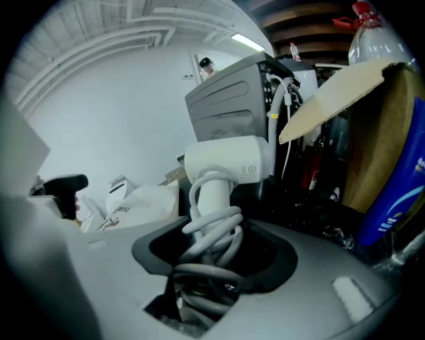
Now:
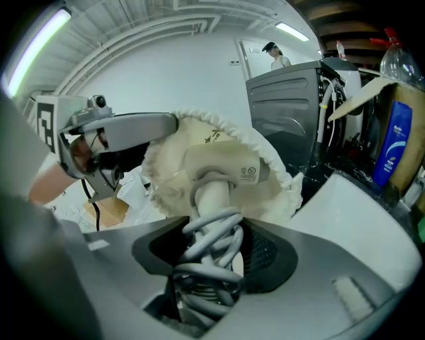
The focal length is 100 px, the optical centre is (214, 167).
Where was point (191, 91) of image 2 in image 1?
[143, 110]
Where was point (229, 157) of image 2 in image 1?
moved
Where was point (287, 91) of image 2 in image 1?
[224, 104]
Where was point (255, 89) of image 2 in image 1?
[195, 104]
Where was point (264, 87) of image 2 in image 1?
[201, 102]
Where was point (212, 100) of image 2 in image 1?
[166, 118]
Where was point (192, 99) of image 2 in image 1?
[144, 118]
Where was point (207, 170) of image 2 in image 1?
moved
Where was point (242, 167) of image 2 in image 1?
moved
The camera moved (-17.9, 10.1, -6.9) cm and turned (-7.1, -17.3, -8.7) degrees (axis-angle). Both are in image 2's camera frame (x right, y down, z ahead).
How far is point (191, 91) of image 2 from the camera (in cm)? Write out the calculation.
In image 1: (143, 110)
Lens distortion: too large to triangulate
Depth by eye ≈ 149.5 cm
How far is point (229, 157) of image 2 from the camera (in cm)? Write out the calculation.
In image 1: it moved, so can't triangulate
Depth by eye ≈ 11.0 cm
